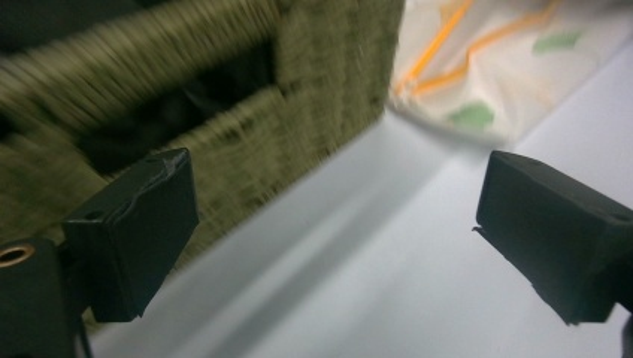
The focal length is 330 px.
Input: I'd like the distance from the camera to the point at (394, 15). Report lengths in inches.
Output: 7.0
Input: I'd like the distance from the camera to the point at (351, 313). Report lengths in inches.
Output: 6.3
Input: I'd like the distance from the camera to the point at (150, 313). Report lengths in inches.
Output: 6.3
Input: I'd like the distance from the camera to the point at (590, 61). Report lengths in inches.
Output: 11.3
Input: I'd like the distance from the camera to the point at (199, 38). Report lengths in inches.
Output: 4.2
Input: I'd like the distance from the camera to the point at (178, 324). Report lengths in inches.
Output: 6.2
